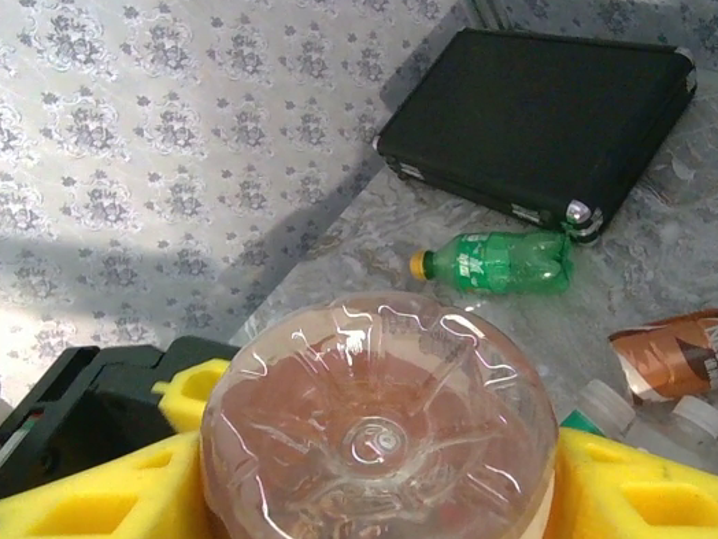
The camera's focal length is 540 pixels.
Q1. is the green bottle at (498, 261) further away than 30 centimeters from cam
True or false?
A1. True.

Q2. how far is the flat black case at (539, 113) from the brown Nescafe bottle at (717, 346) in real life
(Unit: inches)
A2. 11.2 inches.

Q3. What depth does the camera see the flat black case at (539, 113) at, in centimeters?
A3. 54.0 centimeters.

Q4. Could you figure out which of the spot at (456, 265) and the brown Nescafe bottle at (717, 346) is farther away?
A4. The spot at (456, 265).

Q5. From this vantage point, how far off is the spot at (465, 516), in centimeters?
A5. 7.1 centimeters.

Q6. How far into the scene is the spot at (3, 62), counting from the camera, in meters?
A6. 0.494 meters.

